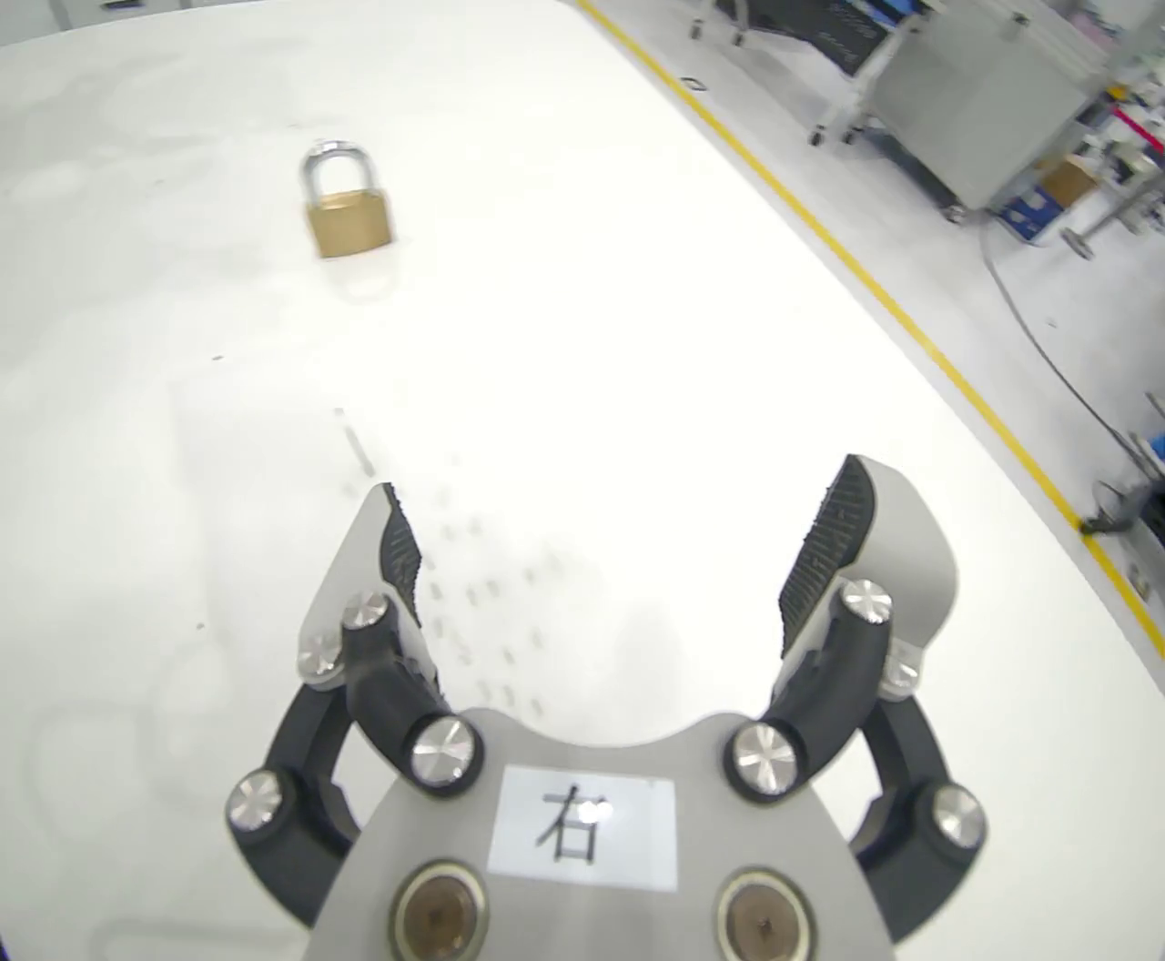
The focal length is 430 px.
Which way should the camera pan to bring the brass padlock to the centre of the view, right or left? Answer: left
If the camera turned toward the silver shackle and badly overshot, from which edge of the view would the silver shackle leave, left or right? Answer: right
